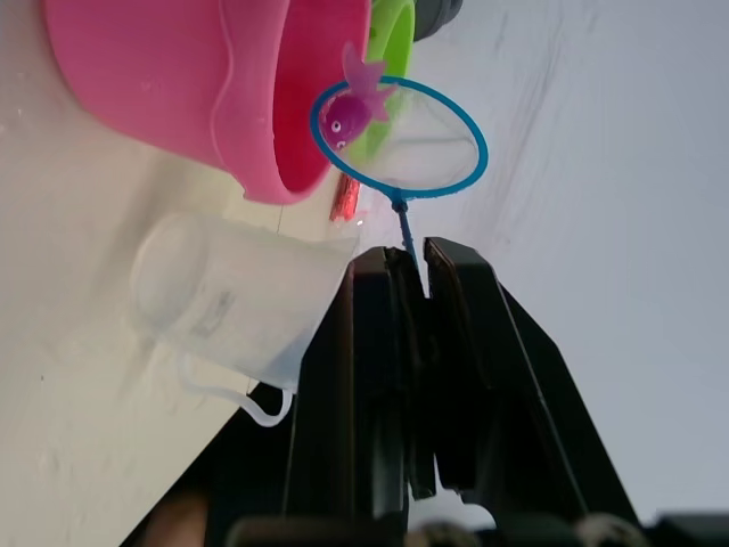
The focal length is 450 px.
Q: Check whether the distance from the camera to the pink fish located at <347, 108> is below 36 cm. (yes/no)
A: Yes.
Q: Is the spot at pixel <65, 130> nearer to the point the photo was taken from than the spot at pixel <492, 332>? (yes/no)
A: No.
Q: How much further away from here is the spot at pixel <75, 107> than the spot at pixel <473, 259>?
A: 9.2 cm.
